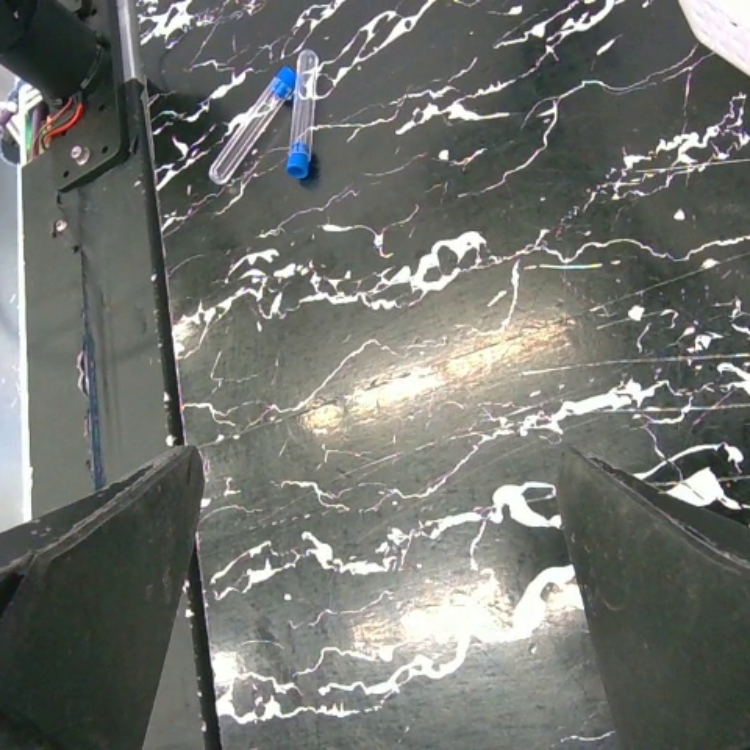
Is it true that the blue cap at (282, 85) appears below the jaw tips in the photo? No.
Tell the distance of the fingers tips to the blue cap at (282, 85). 12.5 inches, roughly.
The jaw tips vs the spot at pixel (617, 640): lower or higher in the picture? The jaw tips are higher in the picture.
